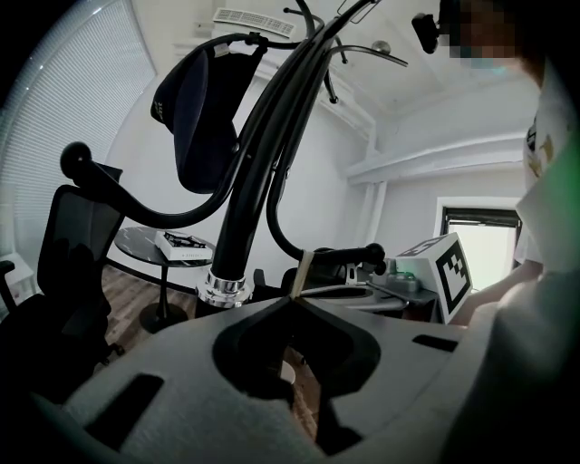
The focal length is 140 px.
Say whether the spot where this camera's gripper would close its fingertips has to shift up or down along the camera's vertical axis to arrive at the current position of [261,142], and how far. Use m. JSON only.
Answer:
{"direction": "up", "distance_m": 0.133}

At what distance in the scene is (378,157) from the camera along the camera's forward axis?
1.23 m

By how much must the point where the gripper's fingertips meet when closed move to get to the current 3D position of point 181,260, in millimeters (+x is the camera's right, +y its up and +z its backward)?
(-583, -105, -496)

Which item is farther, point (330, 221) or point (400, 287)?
point (330, 221)

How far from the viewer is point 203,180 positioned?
10.4 centimetres

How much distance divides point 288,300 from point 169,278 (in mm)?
1851

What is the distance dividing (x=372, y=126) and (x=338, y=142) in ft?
1.73

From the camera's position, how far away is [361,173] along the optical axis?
1.63 m

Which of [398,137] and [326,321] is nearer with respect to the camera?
[326,321]

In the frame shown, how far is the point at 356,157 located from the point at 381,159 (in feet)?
2.69

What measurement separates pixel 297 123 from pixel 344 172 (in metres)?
1.97

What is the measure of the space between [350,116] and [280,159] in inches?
85.35

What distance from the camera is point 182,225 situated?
0.08 metres

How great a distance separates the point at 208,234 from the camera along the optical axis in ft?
4.39

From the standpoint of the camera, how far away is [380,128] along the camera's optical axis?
1568 mm

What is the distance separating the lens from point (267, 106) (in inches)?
4.09

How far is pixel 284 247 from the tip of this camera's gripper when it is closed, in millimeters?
42

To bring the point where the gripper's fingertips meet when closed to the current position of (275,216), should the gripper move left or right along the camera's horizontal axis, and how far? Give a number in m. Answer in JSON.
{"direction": "left", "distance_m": 0.021}

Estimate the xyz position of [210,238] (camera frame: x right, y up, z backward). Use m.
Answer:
(-0.855, -0.088, -1.349)

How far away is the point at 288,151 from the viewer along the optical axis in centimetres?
11.9

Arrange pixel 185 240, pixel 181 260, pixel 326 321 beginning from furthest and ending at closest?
pixel 185 240
pixel 181 260
pixel 326 321

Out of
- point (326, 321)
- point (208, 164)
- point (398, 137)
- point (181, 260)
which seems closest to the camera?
point (326, 321)

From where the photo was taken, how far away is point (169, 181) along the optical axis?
114.0cm

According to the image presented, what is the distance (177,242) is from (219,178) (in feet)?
2.61

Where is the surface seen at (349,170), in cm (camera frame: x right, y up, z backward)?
(80.0, 81.4, -168.9)

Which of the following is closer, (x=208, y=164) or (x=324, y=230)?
(x=208, y=164)

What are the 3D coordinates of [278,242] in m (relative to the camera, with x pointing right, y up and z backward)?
(-0.010, -0.010, -0.120)
